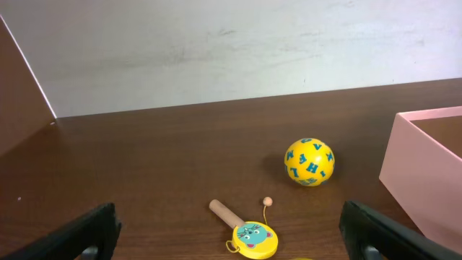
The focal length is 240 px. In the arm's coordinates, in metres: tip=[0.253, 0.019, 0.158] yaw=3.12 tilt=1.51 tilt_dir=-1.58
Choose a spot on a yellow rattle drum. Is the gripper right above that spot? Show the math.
Yellow rattle drum: at (254, 242)
Going straight down, the gripper lands: below the image
Gap right in the image ≈ 0.007 m
Gap up in the image ≈ 0.092 m
Image right, in the arm's axes = (cos(yaw), sin(yaw)) = (cos(3.12), sin(3.12)) = (-1.000, 0.022)
Image up, in the arm's axes = (-sin(yaw), cos(yaw)) = (-0.022, -1.000)
Move = gap right · image right + gap up · image up = 0.007 · (-1.000, 0.022) + 0.092 · (-0.022, -1.000) = (-0.009, -0.092) m
Goal = tip + move = (0.253, 0.019) + (-0.009, -0.092) = (0.244, -0.073) m
Length of the move = √((-0.009)² + (-0.092)²) = 0.092 m
Lined up (within 0.02 m)? 0.092 ≥ 0.02, so no
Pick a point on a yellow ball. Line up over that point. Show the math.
Yellow ball: at (308, 159)
Going straight down, the gripper lands: below the image
Gap right in the image ≈ 0.089 m
Gap up in the image ≈ 0.187 m
Image right, in the arm's axes = (cos(yaw), sin(yaw)) = (cos(3.12), sin(3.12)) = (-1.000, 0.022)
Image up, in the arm's axes = (-sin(yaw), cos(yaw)) = (-0.022, -1.000)
Move = gap right · image right + gap up · image up = 0.089 · (-1.000, 0.022) + 0.187 · (-0.022, -1.000) = (-0.093, -0.185) m
Goal = tip + move = (0.253, 0.019) + (-0.093, -0.185) = (0.160, -0.166) m
Length of the move = √((-0.093)² + (-0.185)²) = 0.207 m
Lined up before the move (within 0.02 m)? 0.207 ≥ 0.02, so no
